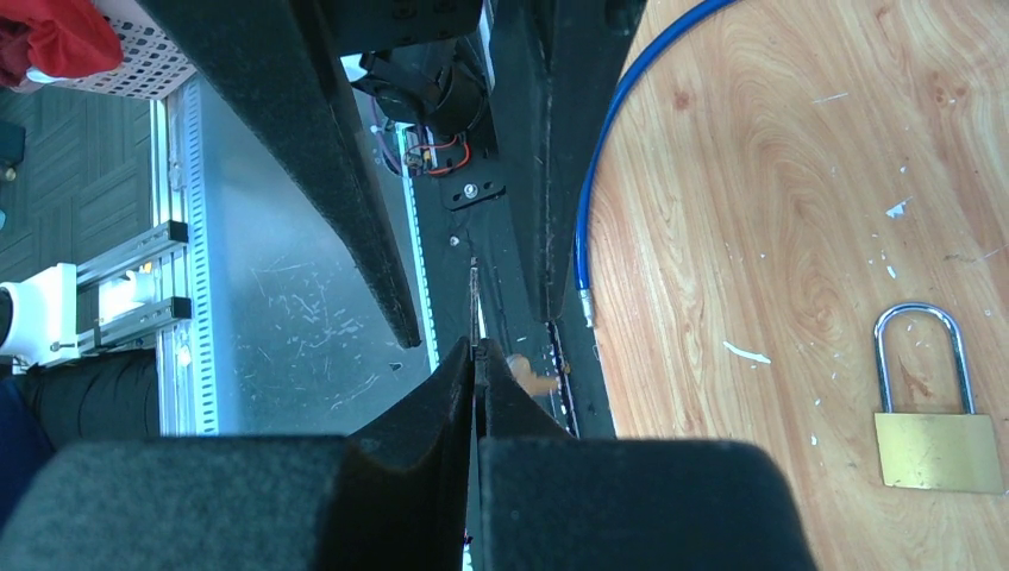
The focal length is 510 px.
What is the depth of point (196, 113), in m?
0.743
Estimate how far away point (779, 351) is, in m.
0.367
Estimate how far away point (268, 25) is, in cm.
7.2
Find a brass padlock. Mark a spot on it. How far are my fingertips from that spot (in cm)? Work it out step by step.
Where the fingertips would meet: pixel (479, 349), depth ≈ 14.9 cm
Brass padlock: pixel (937, 446), depth ≈ 30.8 cm
Ahead = object depth − fingertip depth = 30.8 − 14.9 = 15.9 cm
Right of the fingertips ≈ 27.2 cm
Down from the fingertips ≈ 8.0 cm
Straight-line distance = √(ahead² + right² + down²) = √(15.9² + 27.2² + 8.0²) = 32.5 cm
